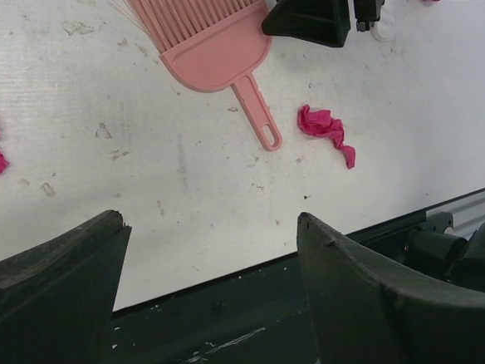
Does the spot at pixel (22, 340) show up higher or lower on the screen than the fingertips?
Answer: Lower.
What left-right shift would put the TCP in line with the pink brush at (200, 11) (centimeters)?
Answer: Left by 1.6 centimeters.
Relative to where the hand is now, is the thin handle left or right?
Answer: Right.
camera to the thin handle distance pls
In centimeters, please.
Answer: 35.1 centimeters.
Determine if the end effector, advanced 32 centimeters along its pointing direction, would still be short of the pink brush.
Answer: Nope.
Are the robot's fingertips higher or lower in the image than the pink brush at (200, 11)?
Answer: Lower.
